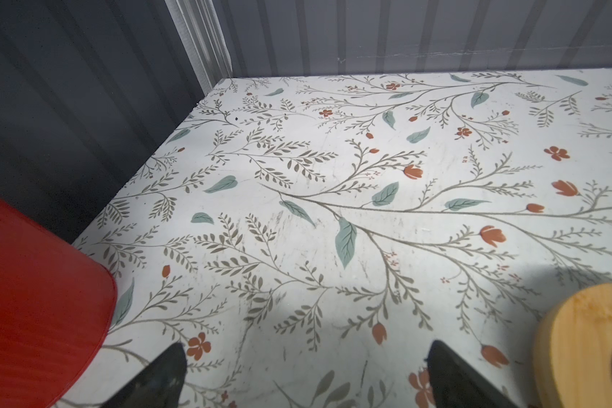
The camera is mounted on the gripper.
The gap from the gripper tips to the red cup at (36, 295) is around 14.3 cm.
